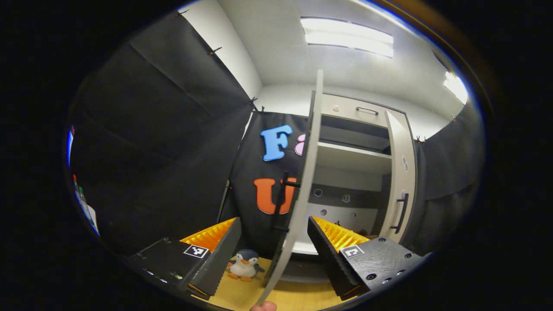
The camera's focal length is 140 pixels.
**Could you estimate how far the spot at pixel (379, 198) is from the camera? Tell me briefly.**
From where the picture was taken, the spot at pixel (379, 198) is about 601 mm away.

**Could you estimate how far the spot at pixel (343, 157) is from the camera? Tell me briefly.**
From where the picture was taken, the spot at pixel (343, 157) is about 551 mm away.

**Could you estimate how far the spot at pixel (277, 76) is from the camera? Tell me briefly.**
From where the picture was taken, the spot at pixel (277, 76) is about 1744 mm away.

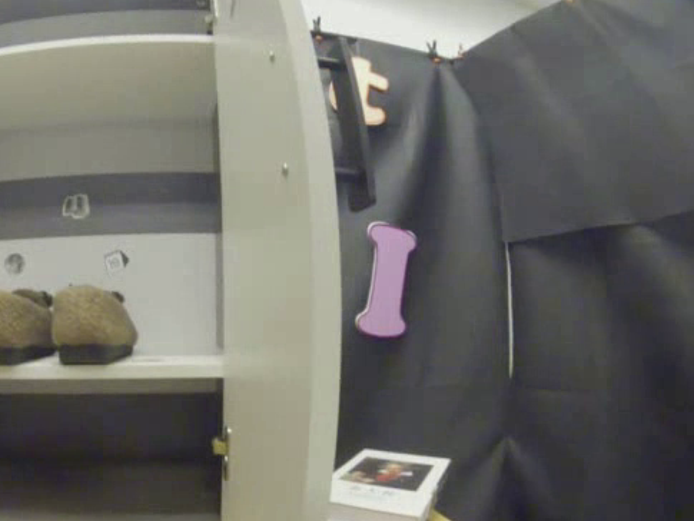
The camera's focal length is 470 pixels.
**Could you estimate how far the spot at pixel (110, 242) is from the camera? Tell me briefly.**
From where the picture was taken, the spot at pixel (110, 242) is about 665 mm away.

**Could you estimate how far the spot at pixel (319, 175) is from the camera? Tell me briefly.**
From where the picture was taken, the spot at pixel (319, 175) is about 230 mm away.

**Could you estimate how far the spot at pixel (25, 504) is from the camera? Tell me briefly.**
From where the picture was taken, the spot at pixel (25, 504) is about 352 mm away.

